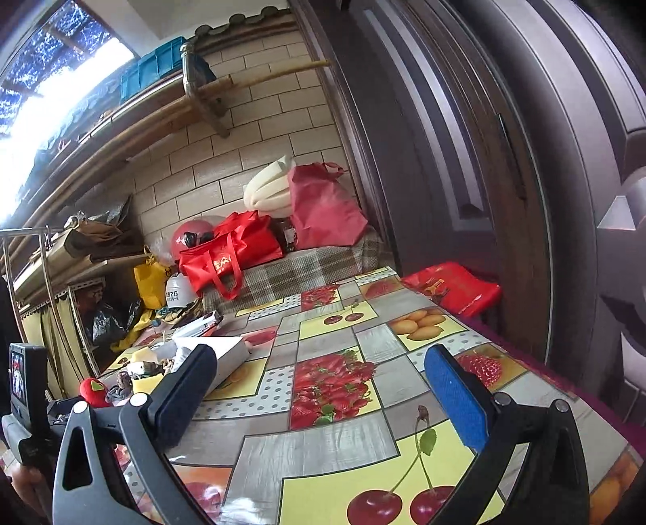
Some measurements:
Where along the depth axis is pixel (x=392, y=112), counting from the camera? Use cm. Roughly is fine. That's 79 cm.
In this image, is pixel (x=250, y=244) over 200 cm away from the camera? no
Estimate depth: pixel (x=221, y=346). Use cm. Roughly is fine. 45 cm or so.
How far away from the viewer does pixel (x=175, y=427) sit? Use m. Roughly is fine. The camera is 0.06 m from pixel (x=175, y=427).
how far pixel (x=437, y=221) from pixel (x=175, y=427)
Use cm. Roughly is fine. About 94 cm.
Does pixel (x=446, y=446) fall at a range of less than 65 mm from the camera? no
